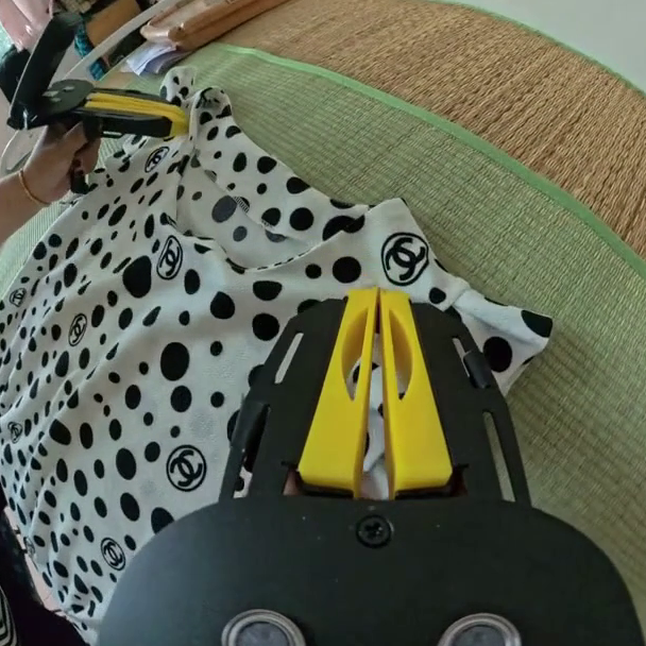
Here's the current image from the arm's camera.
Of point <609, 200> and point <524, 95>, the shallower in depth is point <609, 200>.
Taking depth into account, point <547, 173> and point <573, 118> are 10 cm apart.
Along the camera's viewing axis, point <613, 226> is 15 cm out.
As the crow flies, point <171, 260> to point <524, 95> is 37 cm.
